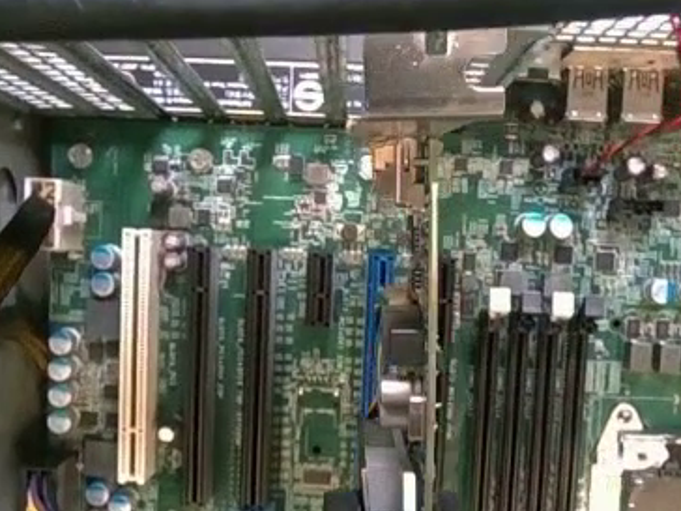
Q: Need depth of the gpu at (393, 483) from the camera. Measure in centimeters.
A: The depth is 14cm.
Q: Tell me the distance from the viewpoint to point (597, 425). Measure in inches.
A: About 10in from the camera.
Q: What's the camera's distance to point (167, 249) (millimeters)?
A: Somewhere near 250mm.
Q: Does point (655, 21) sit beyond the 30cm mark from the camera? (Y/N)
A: N
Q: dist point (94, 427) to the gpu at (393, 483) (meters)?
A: It comes to 0.15m.
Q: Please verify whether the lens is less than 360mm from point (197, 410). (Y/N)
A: Y
